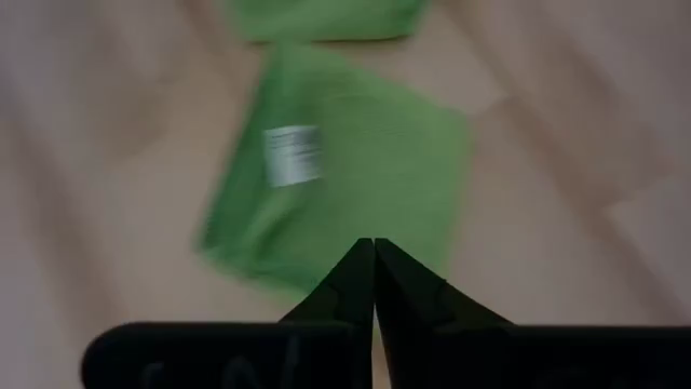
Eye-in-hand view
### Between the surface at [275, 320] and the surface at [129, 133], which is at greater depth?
The surface at [129, 133]

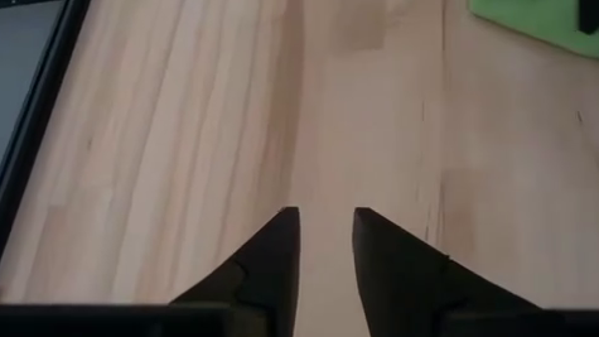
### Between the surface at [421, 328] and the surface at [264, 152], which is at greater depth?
The surface at [264, 152]

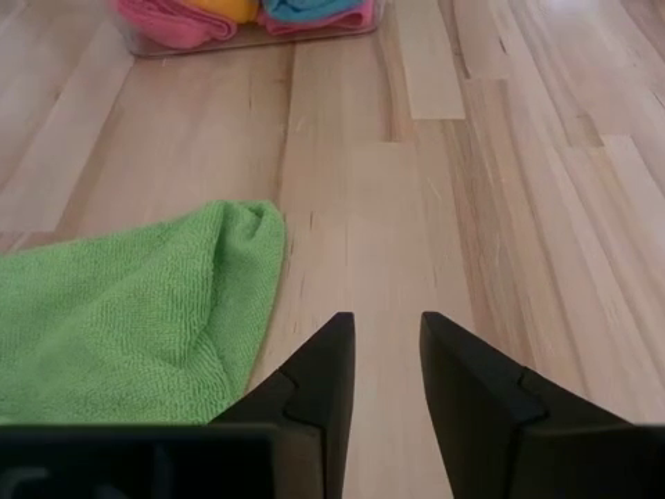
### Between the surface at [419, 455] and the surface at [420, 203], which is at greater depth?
The surface at [420, 203]

